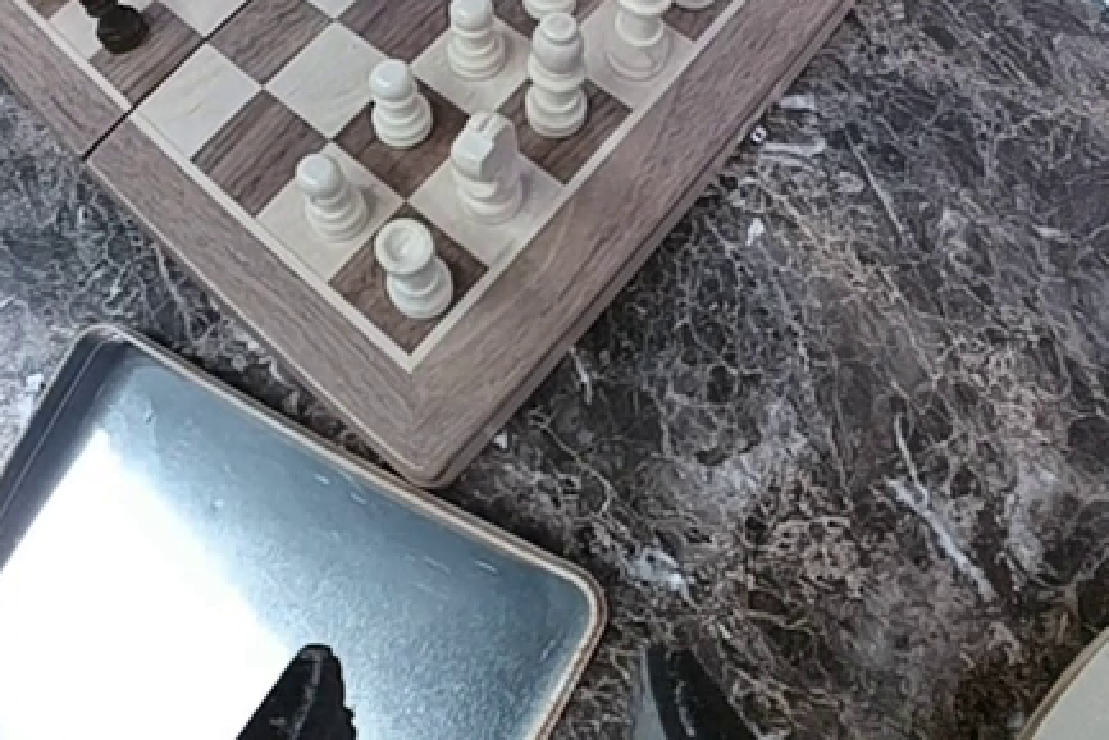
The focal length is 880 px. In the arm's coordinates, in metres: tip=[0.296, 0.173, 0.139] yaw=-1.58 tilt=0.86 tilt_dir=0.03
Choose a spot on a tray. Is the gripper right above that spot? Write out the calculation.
Tray: pixel (180, 623)
Where the gripper would land: (514, 643)
Offset right in the image ≈ -0.092 m
Offset up in the image ≈ 0.001 m
Image right, in the arm's axes = (cos(yaw), sin(yaw)) = (cos(-1.58), sin(-1.58)) = (-0.009, -1.000)
Image up, in the arm's axes = (-sin(yaw), cos(yaw)) = (1.000, -0.009)
Move = offset right × image right + offset up × image up = -0.092 × (-0.009, -1.000) + 0.001 × (1.000, -0.009) = (0.002, 0.092) m
Target = tip + move = (0.296, 0.173) + (0.002, 0.092) = (0.298, 0.265) m
Distance to move = √(0.002² + 0.092²) = 0.092 m
Lined up (within 0.02 m)? 0.092 ≥ 0.02, so no
